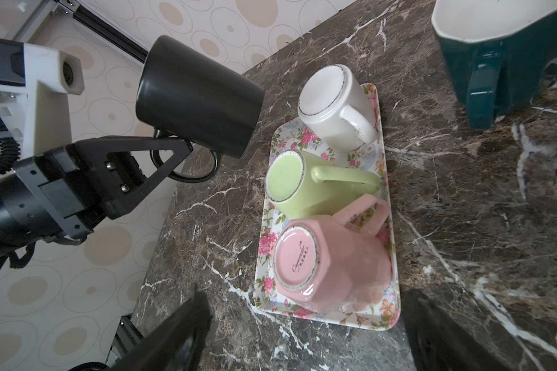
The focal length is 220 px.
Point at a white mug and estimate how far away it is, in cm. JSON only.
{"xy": [334, 109], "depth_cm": 25.1}
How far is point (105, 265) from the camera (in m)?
0.606
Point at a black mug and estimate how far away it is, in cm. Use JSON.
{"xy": [200, 104], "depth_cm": 19.1}
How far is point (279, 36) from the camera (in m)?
0.580
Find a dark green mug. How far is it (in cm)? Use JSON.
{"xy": [501, 34], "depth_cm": 13.6}
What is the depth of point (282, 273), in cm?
17.6
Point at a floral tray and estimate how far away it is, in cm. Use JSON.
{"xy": [377, 317], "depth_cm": 22.0}
